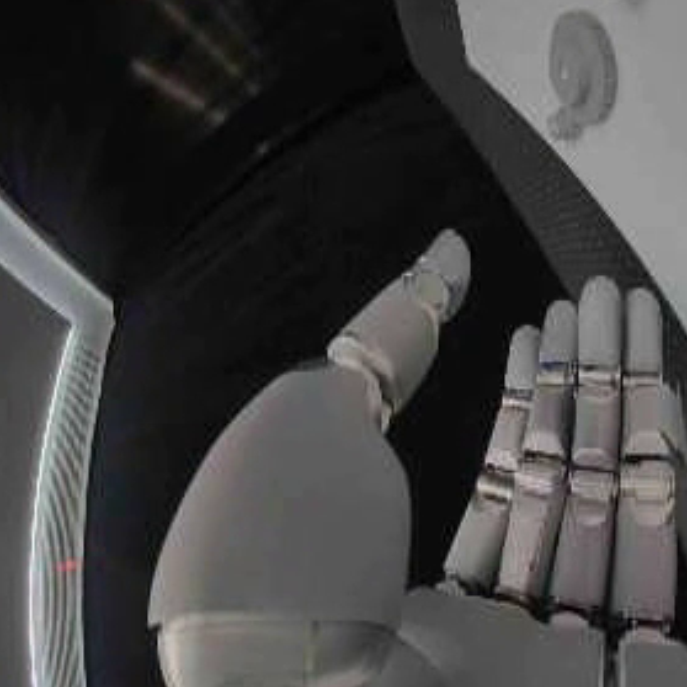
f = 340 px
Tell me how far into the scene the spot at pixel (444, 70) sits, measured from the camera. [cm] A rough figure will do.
52 cm
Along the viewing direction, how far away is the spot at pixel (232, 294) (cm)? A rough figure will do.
147 cm
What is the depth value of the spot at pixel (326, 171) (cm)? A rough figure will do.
159 cm
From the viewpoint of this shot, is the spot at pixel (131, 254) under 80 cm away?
No
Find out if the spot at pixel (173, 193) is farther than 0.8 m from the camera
Yes
